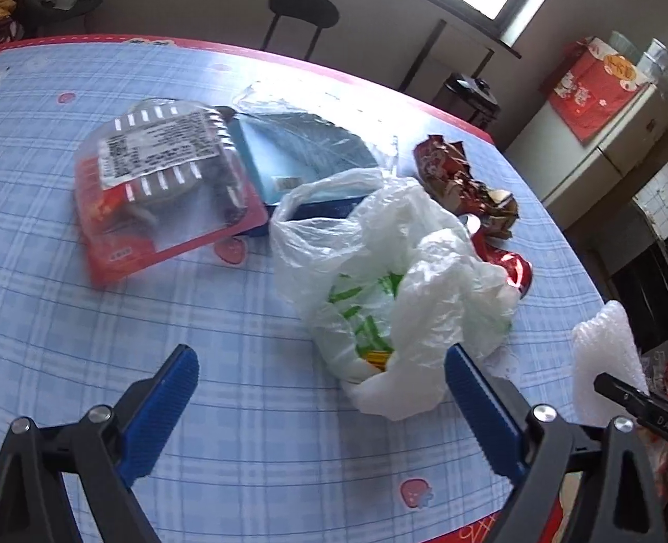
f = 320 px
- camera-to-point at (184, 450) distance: 6.2 in
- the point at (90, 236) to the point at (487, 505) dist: 15.4 in
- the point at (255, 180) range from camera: 10.1 in
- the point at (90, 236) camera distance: 7.3 in
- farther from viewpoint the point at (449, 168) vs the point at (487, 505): the point at (449, 168)
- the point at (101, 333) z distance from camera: 6.6 in
